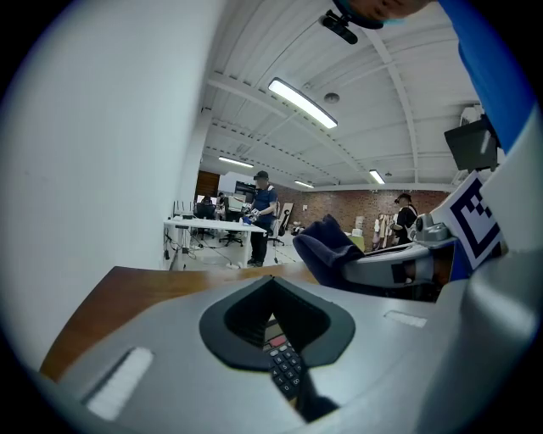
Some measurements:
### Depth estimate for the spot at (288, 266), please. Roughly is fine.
0.70 m.

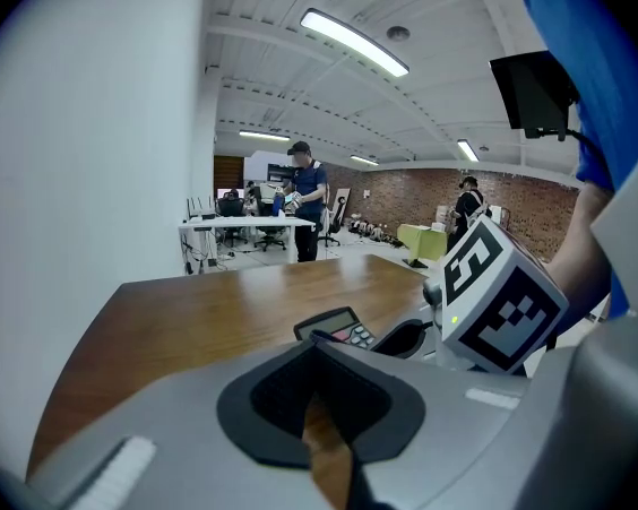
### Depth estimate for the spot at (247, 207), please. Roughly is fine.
3.33 m.

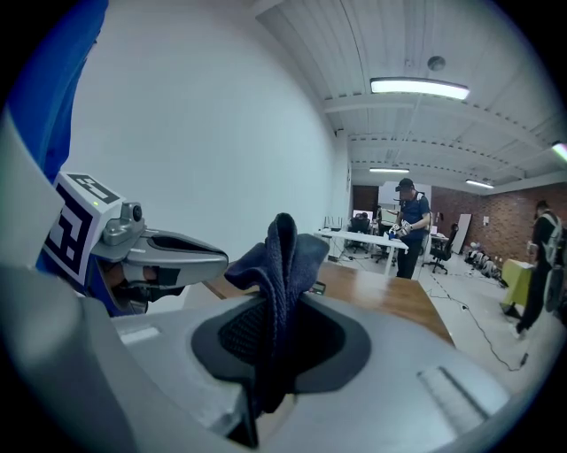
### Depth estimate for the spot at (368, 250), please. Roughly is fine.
3.36 m.

